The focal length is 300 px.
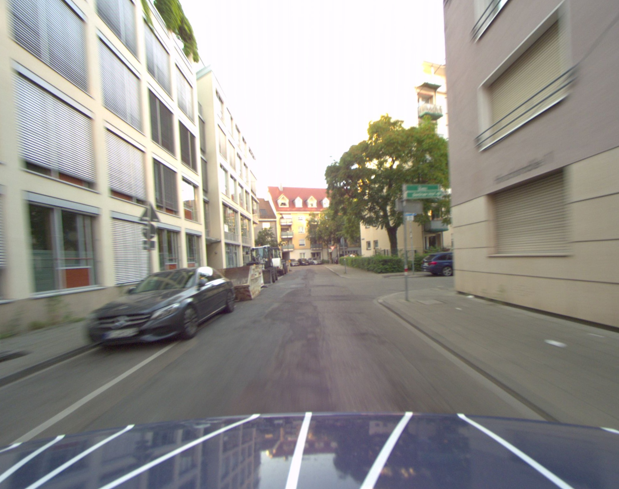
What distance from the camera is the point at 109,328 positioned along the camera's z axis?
5.07 m

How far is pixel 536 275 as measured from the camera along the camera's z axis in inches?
233

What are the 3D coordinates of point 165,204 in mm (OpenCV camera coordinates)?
(-7218, -1970, 14948)

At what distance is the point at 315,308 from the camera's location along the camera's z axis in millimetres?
9157

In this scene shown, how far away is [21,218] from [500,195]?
11772mm

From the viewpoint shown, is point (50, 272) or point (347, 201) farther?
point (347, 201)

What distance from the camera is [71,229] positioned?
33.1 ft

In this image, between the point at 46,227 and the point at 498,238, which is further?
the point at 46,227

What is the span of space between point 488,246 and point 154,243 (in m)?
12.9

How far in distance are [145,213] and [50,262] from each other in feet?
16.3

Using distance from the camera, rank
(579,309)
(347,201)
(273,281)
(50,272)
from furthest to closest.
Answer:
(347,201) > (273,281) > (50,272) > (579,309)

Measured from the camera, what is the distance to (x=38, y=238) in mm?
9979

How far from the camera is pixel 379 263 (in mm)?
21808

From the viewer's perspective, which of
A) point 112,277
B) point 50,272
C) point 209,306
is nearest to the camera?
point 209,306

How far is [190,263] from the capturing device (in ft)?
57.0

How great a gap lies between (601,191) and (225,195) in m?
23.8

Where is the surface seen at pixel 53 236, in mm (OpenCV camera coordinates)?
(-7200, -208, 8354)

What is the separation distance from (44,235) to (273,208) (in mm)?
57752

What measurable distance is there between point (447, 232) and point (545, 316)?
2659cm

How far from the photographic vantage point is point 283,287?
15983 mm

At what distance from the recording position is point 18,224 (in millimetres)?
7189

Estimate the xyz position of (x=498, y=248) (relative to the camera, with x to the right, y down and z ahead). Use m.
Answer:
(4.79, 0.13, 7.54)

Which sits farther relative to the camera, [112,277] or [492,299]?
[112,277]
